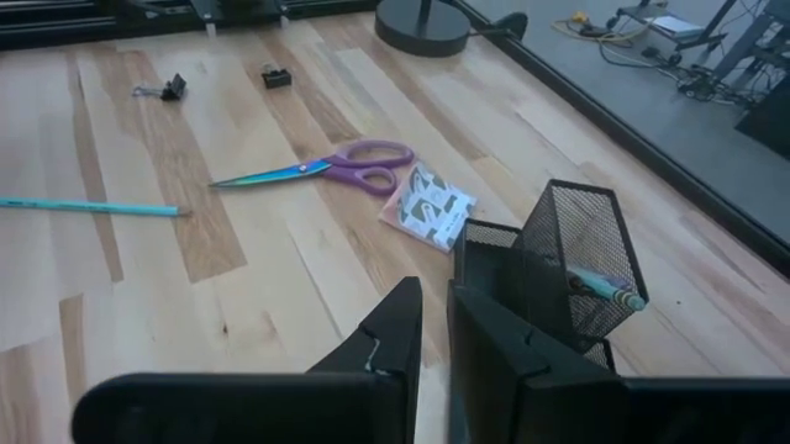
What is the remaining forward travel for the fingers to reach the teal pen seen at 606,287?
11.2 cm
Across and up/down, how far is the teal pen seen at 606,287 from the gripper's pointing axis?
right: 11.3 cm, down: 6.2 cm
